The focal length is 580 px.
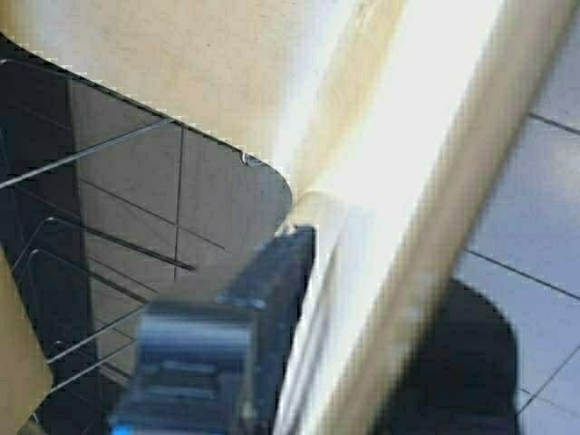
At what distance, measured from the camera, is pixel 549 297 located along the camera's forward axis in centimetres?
99.4

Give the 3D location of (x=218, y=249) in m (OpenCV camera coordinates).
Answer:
(-0.199, 0.098, 1.181)

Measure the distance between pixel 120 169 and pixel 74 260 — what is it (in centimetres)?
39.8

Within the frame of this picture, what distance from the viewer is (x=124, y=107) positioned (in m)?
1.06

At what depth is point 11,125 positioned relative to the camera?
1233mm

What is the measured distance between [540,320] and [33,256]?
1.21 meters

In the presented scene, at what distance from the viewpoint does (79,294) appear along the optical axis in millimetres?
1509

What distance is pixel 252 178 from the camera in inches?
40.64

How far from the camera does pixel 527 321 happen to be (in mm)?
1041

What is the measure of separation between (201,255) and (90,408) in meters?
0.99

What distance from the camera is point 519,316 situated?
3.413 feet

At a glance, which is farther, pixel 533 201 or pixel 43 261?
pixel 43 261

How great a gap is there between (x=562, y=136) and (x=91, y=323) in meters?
1.28

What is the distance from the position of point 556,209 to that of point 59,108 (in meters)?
0.93

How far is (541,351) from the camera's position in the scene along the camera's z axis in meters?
1.07

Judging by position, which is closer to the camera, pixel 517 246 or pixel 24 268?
pixel 517 246

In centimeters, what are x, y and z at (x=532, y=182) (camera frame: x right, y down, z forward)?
(32.7, -2.8, 89.2)

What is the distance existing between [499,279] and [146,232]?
28.44 inches

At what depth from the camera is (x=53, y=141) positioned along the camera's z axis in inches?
47.53

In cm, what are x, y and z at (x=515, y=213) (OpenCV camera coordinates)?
(31.5, 2.0, 93.4)

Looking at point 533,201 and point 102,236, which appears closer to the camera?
point 533,201
